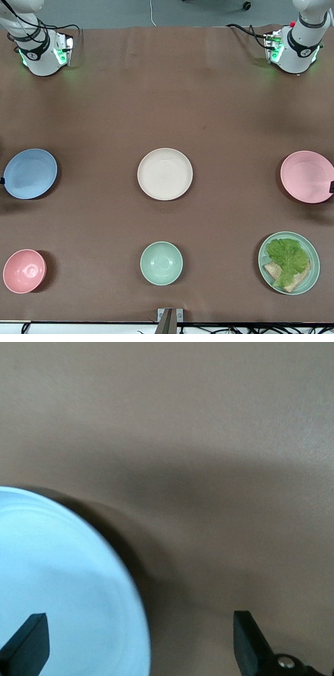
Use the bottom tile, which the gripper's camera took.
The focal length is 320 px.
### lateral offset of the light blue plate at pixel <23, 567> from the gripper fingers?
9.5cm to the left or so.

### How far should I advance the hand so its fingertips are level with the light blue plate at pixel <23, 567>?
Roughly 7.8cm ahead of the tips.

